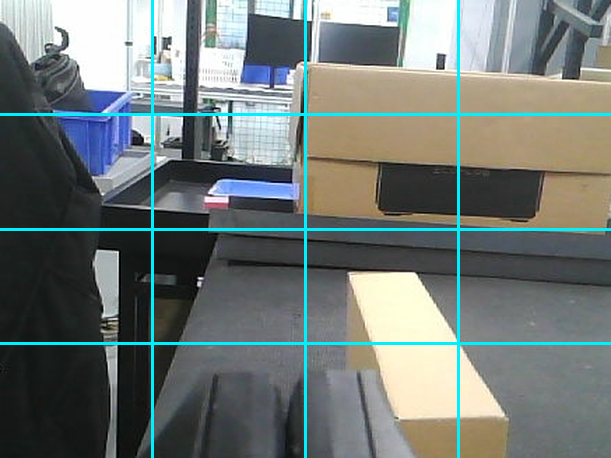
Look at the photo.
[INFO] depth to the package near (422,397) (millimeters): 355
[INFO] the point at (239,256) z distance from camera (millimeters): 1041
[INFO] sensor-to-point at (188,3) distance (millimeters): 1991
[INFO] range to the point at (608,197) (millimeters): 1065
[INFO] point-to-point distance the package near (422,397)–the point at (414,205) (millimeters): 716
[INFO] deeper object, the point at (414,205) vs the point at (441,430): point at (414,205)
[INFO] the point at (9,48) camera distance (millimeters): 929
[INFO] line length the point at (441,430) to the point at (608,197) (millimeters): 842
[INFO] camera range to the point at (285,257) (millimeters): 1041
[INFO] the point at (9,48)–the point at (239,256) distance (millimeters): 441
